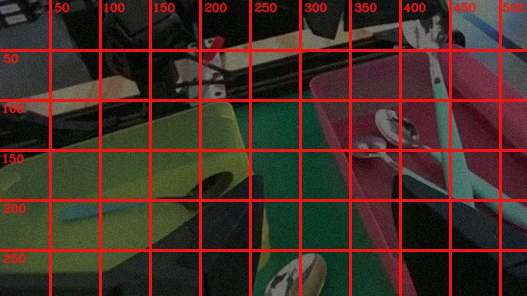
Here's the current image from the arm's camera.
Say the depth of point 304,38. It's roughly 63.4 cm from the lens.
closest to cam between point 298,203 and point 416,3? Point 416,3, it seems.
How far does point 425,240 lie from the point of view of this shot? About 8.5 cm from the camera.
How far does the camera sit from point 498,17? Approximately 213.0 cm.
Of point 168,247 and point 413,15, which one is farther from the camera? Probably point 413,15.
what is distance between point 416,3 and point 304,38 ~35.9 cm
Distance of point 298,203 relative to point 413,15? That's roughly 20.7 cm.
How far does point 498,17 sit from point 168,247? Somewhere around 264.4 cm.
